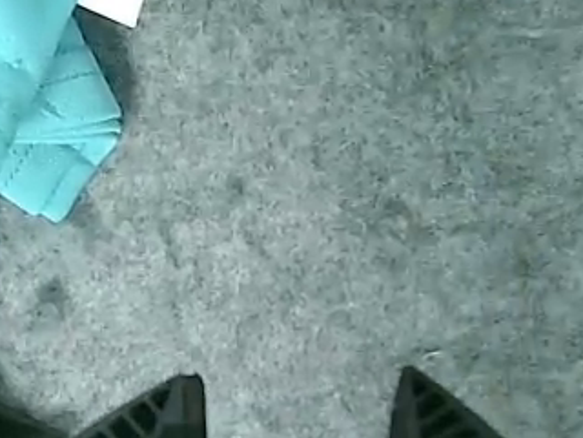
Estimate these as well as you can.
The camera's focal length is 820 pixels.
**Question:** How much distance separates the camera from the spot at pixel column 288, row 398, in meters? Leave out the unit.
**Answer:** 0.237

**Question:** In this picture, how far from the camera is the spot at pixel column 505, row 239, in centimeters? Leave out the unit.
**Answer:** 23.1

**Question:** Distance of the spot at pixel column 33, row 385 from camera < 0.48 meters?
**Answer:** Yes

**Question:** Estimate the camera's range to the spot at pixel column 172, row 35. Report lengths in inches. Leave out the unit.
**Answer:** 8.7

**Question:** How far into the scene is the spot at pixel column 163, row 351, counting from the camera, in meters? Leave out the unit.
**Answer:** 0.234

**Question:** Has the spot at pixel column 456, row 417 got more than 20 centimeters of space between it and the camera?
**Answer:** No

